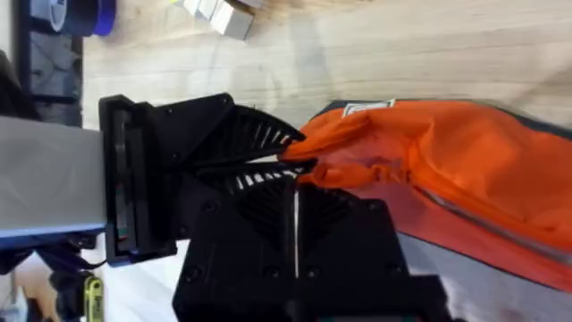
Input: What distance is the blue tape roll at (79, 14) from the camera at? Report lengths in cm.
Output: 55.4
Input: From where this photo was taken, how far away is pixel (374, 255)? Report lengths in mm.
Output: 134
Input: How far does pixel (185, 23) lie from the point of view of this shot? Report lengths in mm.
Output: 443
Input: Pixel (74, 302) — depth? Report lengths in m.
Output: 0.671
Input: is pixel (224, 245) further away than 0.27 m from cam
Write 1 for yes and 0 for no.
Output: 0
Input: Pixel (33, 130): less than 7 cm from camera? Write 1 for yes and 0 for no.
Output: 0
